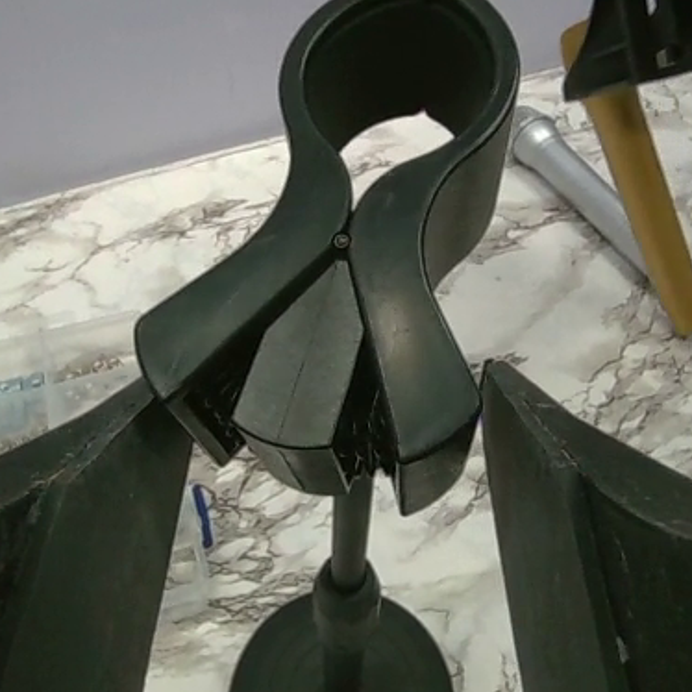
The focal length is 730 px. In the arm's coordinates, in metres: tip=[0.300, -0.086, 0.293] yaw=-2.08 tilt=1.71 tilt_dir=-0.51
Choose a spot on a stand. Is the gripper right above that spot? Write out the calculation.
Stand: at (341, 654)
Where the gripper would land: (338, 379)
Error right in the image ≈ 0.002 m
Error up in the image ≈ 0.016 m (as if seen from straight overhead; perspective puts the point's pixel below the landing spot)
Image right, in the arm's axes = (cos(yaw), sin(yaw)) = (cos(-2.08), sin(-2.08)) = (-0.487, -0.873)
Image up, in the arm's axes = (-sin(yaw), cos(yaw)) = (0.873, -0.487)
Move = error right × image right + error up × image up = 0.002 × (-0.487, -0.873) + 0.016 × (0.873, -0.487) = (0.013, -0.010) m
Target = tip + move = (0.300, -0.086) + (0.013, -0.010) = (0.313, -0.096) m
Length of the move = √(0.013² + (-0.010)²) = 0.016 m
Lined up (within 0.02 m)? 0.016 < 0.02, so yes
